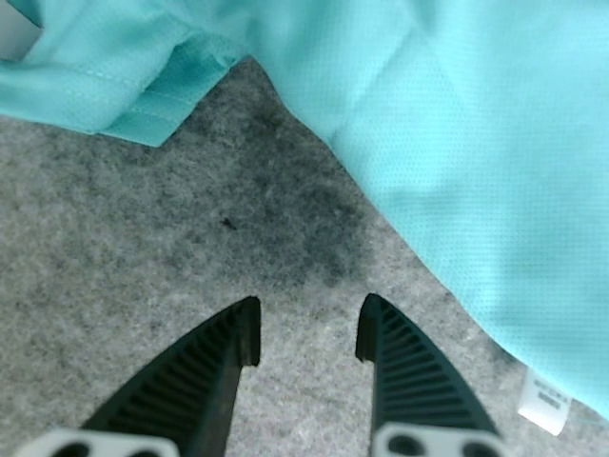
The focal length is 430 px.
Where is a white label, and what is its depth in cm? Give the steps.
Location: (544, 401)
Endpoints: (522, 389), (566, 419)
Size in the image = √((566 − 522)² + (419 − 389)²) = 53 px
Real size ≈ 1.9 cm
Distance = focal length × real size / size in the image = 430 × 1.9 / 53 = 15.4 cm
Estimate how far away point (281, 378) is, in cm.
14.0
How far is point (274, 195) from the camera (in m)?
0.14
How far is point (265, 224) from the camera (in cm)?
13.9
